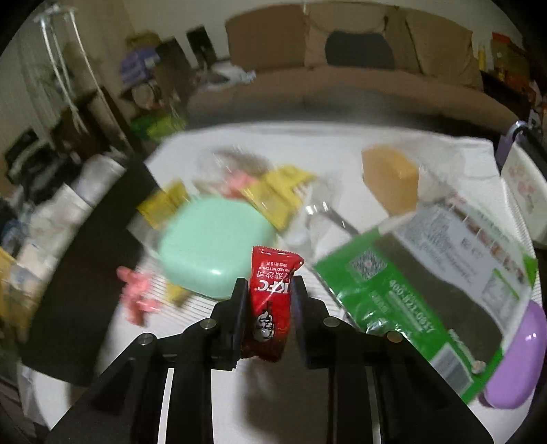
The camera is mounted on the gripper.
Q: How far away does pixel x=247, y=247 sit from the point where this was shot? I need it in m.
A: 0.207
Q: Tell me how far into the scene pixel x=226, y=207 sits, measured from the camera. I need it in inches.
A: 9.6
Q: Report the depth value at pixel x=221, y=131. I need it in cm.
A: 47.7
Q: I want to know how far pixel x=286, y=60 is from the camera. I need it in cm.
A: 106.9
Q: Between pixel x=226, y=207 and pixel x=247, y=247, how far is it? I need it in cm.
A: 6.3
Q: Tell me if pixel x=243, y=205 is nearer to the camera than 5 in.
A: Nope.
